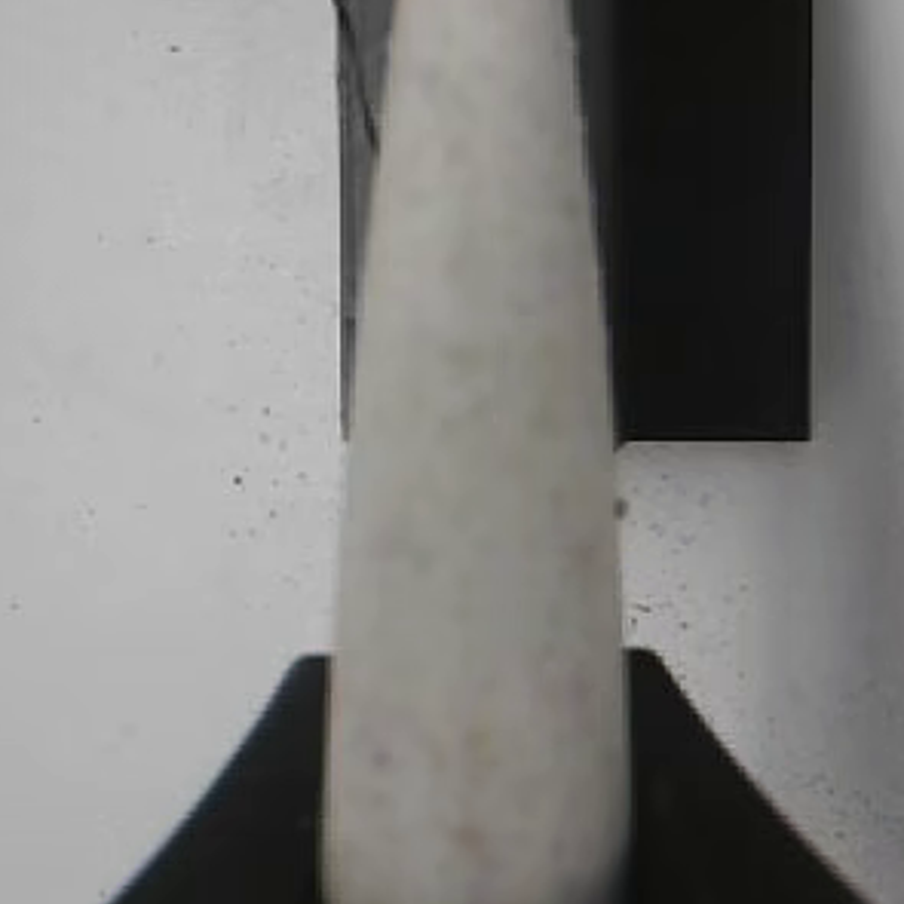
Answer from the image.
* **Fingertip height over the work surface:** 13.8 centimetres
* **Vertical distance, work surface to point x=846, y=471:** 0.0 centimetres
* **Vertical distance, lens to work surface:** 25.6 centimetres
